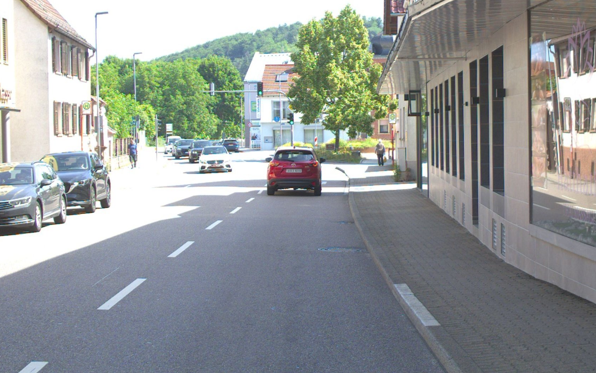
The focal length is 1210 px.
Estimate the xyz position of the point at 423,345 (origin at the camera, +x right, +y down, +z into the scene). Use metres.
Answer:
(1.04, 1.31, 10.10)

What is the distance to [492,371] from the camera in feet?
26.9

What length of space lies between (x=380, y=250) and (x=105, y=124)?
151 feet

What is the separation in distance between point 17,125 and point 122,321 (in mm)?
39737

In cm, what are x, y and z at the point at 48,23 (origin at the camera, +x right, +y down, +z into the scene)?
(-1018, -658, 4938)

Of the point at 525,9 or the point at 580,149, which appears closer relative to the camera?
the point at 525,9

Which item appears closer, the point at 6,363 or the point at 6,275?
the point at 6,363

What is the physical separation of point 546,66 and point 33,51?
38439 millimetres

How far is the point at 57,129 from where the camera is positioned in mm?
49596

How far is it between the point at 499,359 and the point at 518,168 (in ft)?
20.9

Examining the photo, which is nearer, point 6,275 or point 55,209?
point 6,275

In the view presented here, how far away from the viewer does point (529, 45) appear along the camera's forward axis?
13.7 meters

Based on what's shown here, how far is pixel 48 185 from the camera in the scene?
25.5 meters

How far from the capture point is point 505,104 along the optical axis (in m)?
17.1

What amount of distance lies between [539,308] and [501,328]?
3.80ft

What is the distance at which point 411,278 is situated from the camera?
14.4 meters

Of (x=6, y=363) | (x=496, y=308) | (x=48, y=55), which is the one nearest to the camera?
(x=6, y=363)

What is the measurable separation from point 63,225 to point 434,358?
17.9 m

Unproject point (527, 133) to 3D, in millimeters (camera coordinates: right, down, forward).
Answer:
(2639, -606, 13961)

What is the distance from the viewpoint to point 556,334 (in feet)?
31.2

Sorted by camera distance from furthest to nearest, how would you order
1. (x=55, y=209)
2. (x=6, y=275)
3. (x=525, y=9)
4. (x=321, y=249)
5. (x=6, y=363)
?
(x=55, y=209), (x=321, y=249), (x=6, y=275), (x=525, y=9), (x=6, y=363)

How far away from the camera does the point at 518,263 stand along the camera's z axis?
14.8 m

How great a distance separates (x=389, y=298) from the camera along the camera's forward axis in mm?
13194
